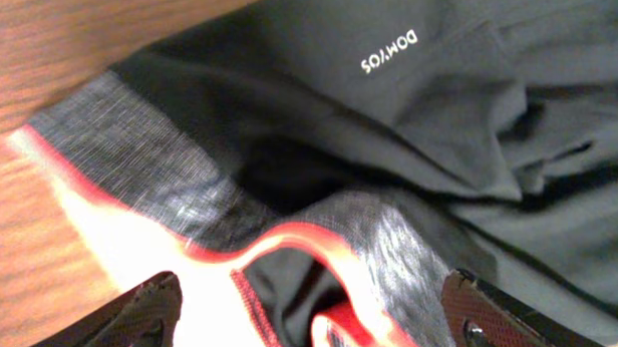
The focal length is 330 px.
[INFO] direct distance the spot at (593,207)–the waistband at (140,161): 0.31m
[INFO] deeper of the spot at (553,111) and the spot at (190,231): the spot at (553,111)
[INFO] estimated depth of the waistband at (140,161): 0.16m
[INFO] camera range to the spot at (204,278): 0.17m
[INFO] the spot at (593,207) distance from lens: 0.24m
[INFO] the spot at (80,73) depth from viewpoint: 0.15m
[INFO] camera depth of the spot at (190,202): 0.16m
